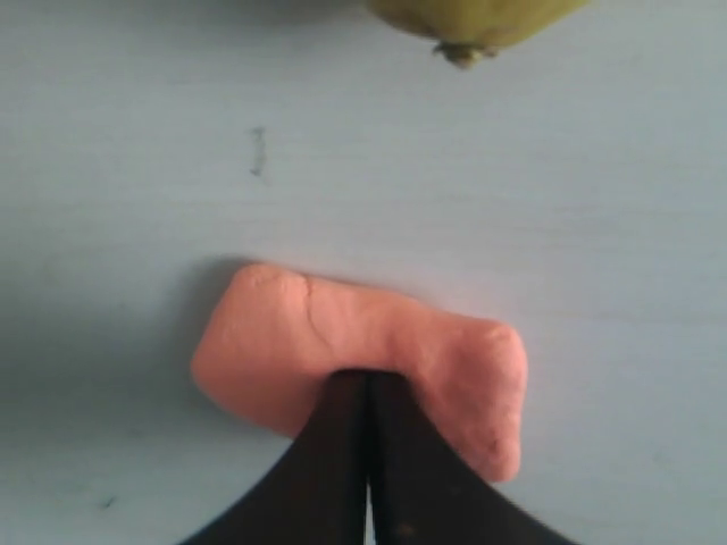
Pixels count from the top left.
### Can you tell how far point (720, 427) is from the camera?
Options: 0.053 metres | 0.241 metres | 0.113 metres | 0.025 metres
0.113 metres

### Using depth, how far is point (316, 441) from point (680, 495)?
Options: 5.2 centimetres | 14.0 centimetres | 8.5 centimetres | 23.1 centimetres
8.5 centimetres

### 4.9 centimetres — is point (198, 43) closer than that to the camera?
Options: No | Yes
No

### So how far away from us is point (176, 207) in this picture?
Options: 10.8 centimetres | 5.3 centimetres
10.8 centimetres

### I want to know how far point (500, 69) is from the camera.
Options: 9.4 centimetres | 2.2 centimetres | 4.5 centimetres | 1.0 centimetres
9.4 centimetres

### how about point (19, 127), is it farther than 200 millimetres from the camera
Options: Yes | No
No

